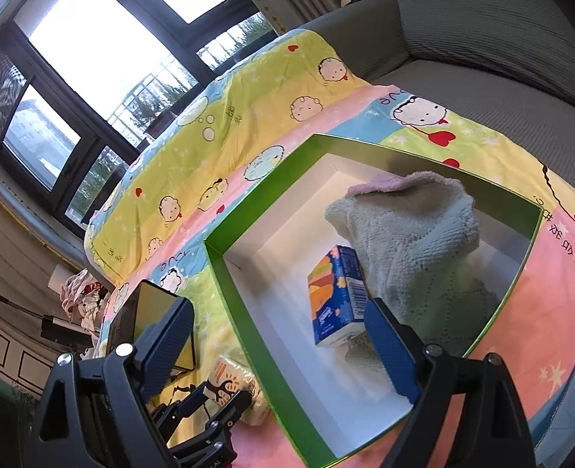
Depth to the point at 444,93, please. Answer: It's 30.8 centimetres away.
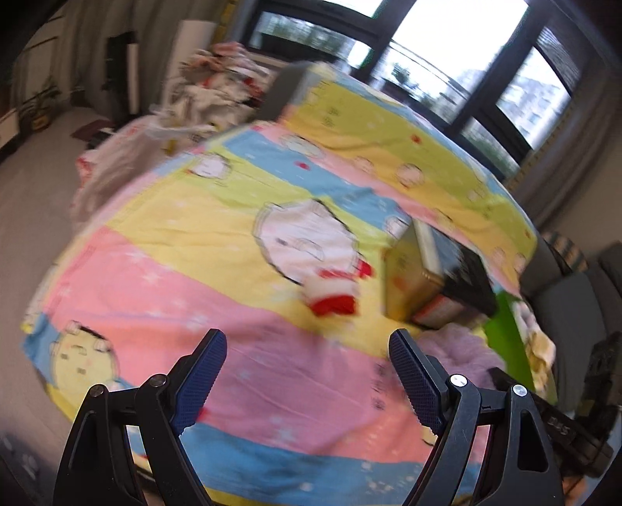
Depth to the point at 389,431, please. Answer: It's 18.5 centimetres away.
